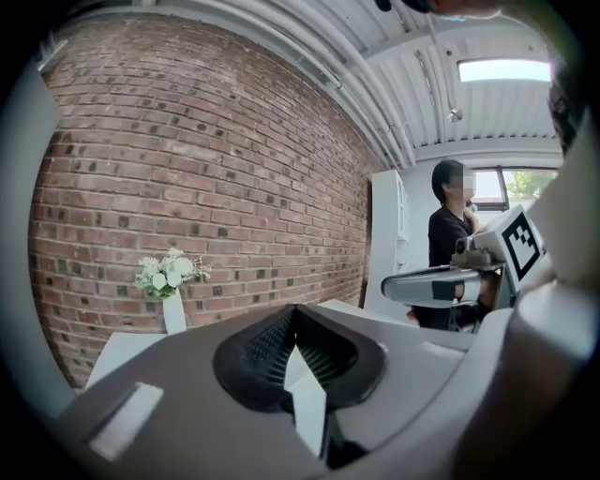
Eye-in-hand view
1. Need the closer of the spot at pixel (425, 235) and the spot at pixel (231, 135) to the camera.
the spot at pixel (231, 135)
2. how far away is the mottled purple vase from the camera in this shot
not found
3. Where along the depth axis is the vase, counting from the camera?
13.8 in
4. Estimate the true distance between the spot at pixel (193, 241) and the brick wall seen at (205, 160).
12.4 in
